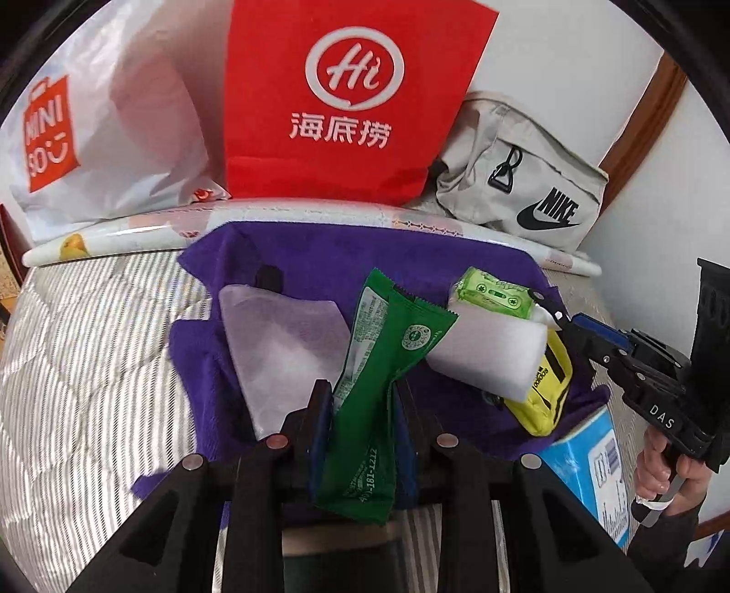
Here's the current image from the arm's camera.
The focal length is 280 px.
camera proximity the spot at pixel (422, 169) vs the spot at pixel (405, 341):
the spot at pixel (405, 341)
depth reading for the spot at pixel (265, 204):
22.2 centimeters
depth difference (the spot at pixel (495, 408) farther than the spot at pixel (284, 471)):
13.6 centimeters
point-to-point distance the spot at pixel (284, 471)–the spot at pixel (422, 169):
30.9 centimeters
